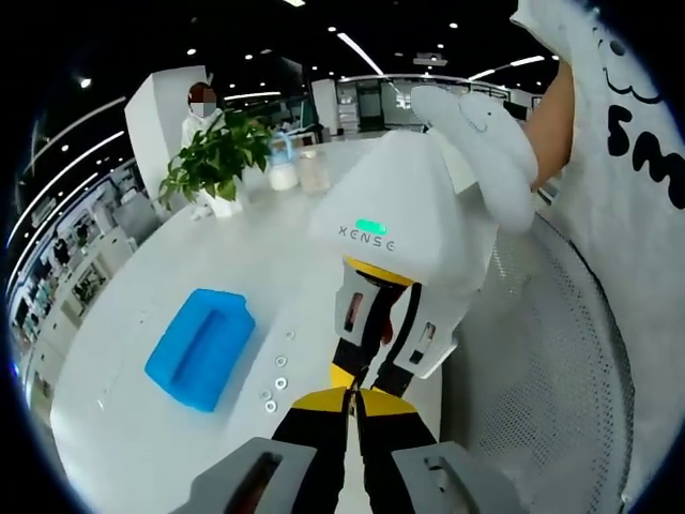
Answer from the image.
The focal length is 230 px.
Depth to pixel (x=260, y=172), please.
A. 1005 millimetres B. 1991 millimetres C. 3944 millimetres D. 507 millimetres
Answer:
A
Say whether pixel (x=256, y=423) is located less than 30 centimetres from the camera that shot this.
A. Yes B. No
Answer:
A
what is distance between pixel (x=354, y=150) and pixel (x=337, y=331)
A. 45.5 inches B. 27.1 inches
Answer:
A
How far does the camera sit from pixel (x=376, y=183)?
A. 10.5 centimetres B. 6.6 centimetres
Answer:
B
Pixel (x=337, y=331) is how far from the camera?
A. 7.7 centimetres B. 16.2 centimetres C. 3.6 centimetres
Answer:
B
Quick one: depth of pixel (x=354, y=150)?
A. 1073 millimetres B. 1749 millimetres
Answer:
A
